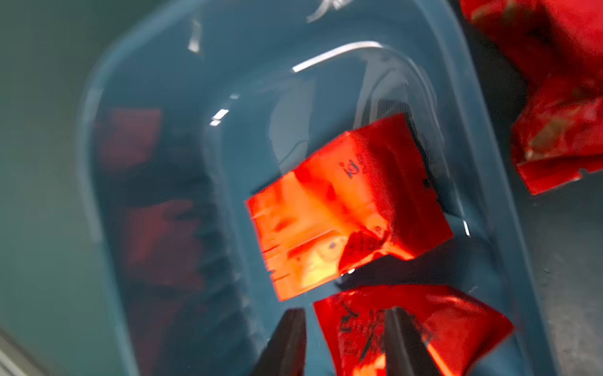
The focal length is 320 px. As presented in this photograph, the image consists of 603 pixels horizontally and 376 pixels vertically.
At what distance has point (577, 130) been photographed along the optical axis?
0.086 metres

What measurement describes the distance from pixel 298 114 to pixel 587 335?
0.158m

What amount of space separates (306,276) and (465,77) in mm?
104

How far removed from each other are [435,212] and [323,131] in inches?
2.62

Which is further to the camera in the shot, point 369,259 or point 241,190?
point 241,190

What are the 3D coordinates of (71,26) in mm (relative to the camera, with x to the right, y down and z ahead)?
(-183, -121, 257)

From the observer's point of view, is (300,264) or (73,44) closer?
(300,264)

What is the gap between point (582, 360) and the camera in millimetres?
129

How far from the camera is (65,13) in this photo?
0.846 ft

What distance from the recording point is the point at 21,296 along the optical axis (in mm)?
351

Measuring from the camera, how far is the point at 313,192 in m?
0.143

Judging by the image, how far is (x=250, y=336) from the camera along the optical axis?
0.203 meters

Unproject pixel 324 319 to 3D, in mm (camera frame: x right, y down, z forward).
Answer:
(11, 51, 138)

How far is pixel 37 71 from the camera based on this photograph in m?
0.287

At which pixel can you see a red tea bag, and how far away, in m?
(460,325), 0.109 m

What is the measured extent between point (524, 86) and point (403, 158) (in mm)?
57

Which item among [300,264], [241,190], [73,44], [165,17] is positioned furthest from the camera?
[73,44]

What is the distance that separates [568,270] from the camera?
0.126 m
